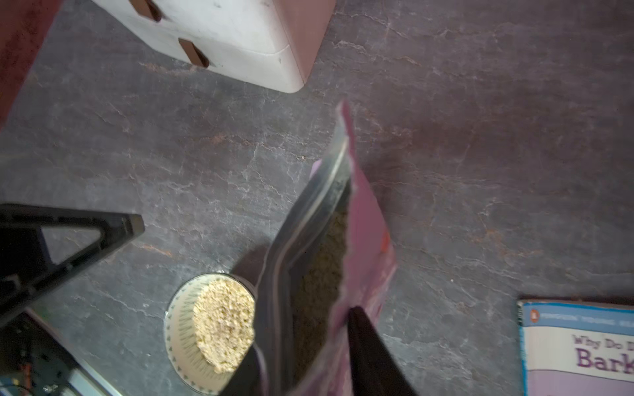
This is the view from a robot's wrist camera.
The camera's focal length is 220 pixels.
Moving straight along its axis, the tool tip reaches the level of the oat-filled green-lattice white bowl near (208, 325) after nine centimetres.
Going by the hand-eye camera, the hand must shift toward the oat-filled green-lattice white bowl down.
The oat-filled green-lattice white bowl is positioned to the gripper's left.
